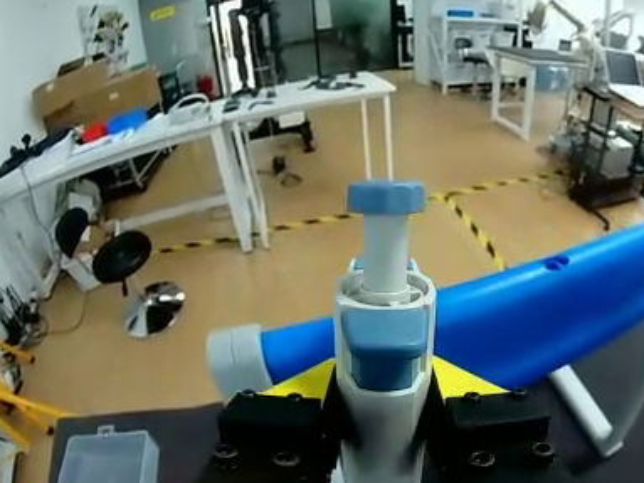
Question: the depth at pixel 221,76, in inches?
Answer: 193.4 in

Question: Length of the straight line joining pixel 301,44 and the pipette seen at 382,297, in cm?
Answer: 567.6 cm

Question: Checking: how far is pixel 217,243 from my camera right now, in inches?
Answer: 80.2 in

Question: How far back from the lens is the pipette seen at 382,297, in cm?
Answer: 9.0 cm

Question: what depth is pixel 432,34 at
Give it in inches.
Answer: 149.1 in

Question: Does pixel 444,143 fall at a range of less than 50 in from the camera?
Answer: no

